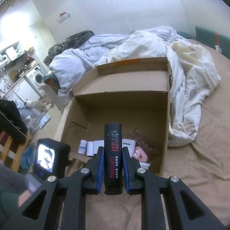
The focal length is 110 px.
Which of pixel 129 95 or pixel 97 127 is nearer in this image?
pixel 129 95

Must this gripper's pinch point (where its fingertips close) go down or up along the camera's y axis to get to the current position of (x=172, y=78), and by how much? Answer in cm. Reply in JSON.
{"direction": "up", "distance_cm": 12.5}

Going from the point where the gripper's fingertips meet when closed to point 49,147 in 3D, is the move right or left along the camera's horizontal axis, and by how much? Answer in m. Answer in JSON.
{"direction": "left", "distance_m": 0.116}

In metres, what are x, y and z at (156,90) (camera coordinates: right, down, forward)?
(0.090, -0.055, 0.221)

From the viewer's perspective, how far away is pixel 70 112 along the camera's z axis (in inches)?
12.65

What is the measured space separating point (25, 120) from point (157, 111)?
1.89 meters

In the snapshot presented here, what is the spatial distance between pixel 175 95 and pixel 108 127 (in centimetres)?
28.7

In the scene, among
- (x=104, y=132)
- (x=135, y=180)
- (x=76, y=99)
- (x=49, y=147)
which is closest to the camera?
(x=135, y=180)

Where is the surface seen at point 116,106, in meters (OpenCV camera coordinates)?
(0.005, -0.029, 0.343)

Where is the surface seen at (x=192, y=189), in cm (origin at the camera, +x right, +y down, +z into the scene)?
(19.1, 17.6, 16.8)

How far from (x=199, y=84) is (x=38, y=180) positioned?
54.1 centimetres

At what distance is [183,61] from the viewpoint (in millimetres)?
349

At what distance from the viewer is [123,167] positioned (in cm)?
8.9

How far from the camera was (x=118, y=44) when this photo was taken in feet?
2.40

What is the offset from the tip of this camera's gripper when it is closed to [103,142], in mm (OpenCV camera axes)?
(-35, 35, 191)

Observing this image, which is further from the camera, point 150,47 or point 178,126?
point 150,47

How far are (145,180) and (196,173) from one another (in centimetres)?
25.1

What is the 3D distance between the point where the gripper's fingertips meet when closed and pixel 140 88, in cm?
17.2

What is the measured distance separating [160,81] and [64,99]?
543mm

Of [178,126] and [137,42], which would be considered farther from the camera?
[137,42]

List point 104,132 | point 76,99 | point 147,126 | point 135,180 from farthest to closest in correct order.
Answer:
point 76,99 → point 147,126 → point 104,132 → point 135,180

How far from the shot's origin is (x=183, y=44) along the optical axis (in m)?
0.34

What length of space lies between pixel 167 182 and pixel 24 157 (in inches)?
62.60

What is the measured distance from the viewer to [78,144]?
13.82 inches

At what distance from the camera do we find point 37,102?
1680mm

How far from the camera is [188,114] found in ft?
0.93

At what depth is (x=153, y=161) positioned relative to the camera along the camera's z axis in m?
0.25
